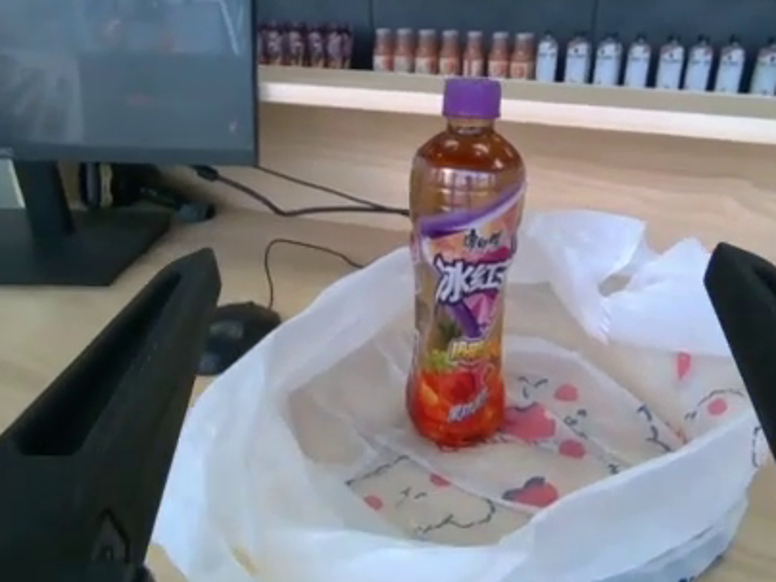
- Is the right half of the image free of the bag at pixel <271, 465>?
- yes
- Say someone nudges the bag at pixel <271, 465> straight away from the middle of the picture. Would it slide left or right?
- left
